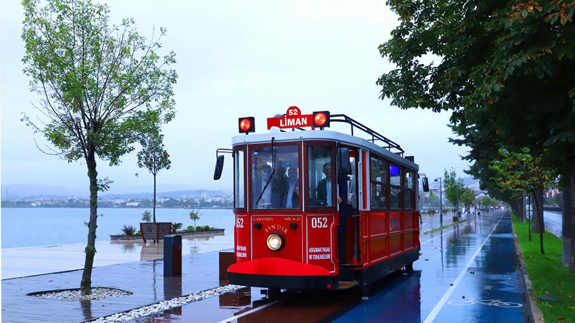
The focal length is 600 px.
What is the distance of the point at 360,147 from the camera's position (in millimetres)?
11875

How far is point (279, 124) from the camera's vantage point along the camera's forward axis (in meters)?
11.4

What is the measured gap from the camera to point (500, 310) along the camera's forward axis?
10711 mm

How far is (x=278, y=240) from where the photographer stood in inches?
427

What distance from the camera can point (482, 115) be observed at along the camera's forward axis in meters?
11.3

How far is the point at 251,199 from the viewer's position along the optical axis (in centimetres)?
1117

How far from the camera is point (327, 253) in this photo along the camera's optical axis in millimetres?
10828

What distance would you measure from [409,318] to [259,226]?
305 cm

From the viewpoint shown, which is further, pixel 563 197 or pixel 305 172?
pixel 563 197

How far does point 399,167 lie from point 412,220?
2.56m

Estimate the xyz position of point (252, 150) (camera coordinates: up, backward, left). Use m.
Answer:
(0.20, -11.31, 0.65)

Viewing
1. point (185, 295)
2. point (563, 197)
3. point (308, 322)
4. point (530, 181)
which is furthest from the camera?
point (530, 181)

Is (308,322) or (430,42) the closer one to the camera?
(308,322)

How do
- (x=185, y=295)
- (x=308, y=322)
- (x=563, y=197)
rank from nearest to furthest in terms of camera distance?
(x=308, y=322)
(x=185, y=295)
(x=563, y=197)

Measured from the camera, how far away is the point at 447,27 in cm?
1280

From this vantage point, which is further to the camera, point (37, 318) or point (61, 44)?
point (61, 44)

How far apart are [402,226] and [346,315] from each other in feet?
17.9

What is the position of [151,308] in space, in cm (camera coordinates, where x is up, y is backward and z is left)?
(-260, -1068, 239)

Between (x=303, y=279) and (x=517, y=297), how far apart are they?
480 centimetres

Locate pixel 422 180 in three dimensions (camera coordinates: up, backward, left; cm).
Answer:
(-58, -1825, -406)

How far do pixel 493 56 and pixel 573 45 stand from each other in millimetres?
1220

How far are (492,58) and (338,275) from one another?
489 centimetres

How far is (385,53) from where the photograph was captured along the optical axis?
538 inches
